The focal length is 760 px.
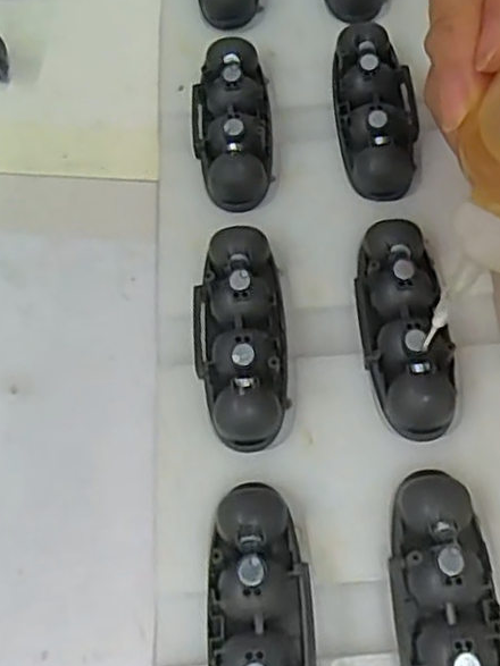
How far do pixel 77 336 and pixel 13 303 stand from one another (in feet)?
0.08

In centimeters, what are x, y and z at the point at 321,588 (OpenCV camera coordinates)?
(1.8, 6.2, 20.3)

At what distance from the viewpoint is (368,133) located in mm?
232

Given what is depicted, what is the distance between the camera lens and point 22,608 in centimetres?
22.4

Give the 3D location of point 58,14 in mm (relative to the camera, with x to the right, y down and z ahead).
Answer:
(-79, -132, 298)

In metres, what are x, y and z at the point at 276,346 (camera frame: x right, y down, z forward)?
(0.008, 0.002, 0.215)

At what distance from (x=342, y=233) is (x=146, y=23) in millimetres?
128

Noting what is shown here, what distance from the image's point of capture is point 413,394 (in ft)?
0.67

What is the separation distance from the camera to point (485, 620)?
192 mm

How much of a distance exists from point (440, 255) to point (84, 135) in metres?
0.14

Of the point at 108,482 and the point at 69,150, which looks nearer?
the point at 108,482

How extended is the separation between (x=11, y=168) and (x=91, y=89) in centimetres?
4.4

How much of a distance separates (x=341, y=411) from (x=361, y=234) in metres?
0.06

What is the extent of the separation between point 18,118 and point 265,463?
0.16 meters

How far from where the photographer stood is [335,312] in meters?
0.23

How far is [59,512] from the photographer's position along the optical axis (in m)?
0.23

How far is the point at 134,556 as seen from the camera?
227 mm

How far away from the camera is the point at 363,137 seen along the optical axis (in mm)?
234

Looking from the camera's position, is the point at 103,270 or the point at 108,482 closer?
the point at 108,482

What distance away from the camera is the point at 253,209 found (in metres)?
0.24
